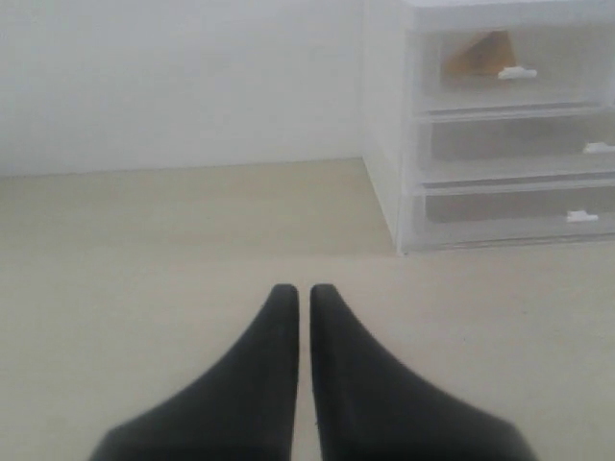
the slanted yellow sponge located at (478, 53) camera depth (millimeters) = 393
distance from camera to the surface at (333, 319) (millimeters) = 93
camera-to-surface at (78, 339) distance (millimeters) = 398
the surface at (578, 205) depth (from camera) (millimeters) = 468
